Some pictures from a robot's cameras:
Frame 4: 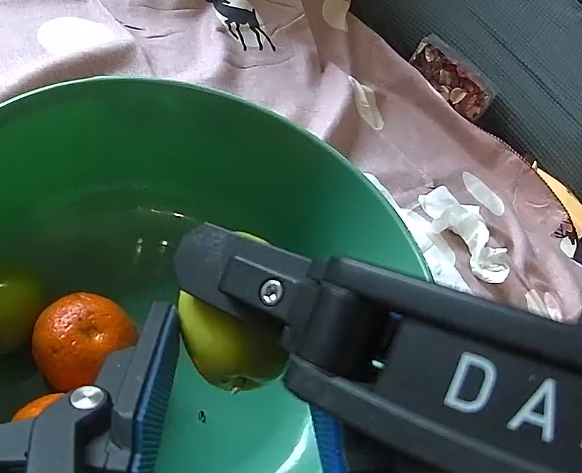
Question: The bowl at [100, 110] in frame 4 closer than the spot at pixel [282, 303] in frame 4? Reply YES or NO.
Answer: NO

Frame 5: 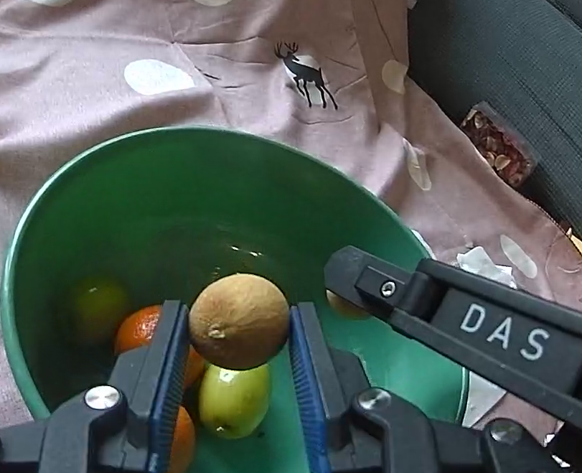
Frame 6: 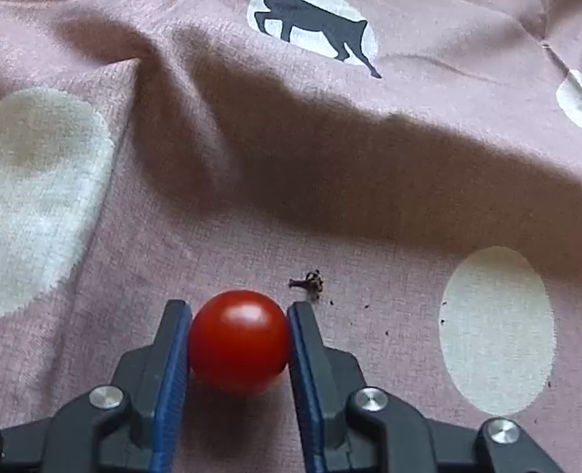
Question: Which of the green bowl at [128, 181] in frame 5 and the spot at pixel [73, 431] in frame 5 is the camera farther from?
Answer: green bowl at [128, 181] in frame 5

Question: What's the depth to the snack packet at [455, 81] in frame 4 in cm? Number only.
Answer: 51.3

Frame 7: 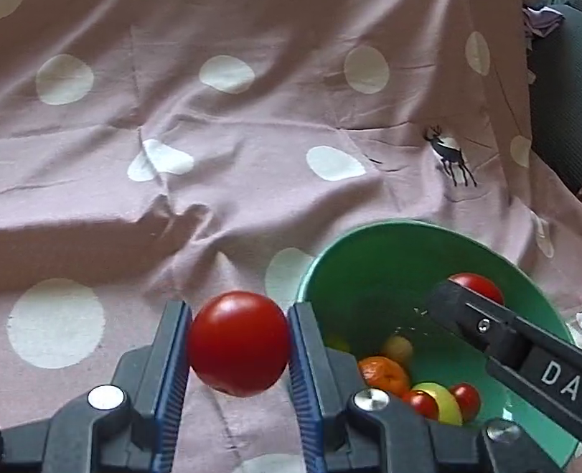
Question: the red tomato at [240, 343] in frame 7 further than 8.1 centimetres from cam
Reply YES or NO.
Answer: YES

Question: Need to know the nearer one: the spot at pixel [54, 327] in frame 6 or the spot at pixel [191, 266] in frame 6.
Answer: spot at pixel [54, 327] in frame 6

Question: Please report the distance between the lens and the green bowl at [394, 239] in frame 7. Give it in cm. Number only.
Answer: 30.2

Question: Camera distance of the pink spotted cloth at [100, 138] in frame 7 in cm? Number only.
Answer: 38.7

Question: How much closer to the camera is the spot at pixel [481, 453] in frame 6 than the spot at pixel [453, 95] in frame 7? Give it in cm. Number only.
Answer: 50.5

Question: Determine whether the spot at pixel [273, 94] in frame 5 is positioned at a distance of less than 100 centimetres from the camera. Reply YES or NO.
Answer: YES

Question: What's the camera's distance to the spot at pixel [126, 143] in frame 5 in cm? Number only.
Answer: 19.5

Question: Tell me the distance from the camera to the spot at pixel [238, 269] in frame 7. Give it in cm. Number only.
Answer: 29.5

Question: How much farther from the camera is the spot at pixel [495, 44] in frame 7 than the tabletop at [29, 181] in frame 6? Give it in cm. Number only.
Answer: 47.8

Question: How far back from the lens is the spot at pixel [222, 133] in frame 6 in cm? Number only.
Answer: 13.4

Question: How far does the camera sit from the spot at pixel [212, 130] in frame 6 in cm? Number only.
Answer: 13.1

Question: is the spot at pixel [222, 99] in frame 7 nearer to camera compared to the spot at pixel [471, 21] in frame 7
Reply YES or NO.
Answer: YES

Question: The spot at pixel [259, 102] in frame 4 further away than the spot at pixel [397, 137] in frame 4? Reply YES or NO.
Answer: NO

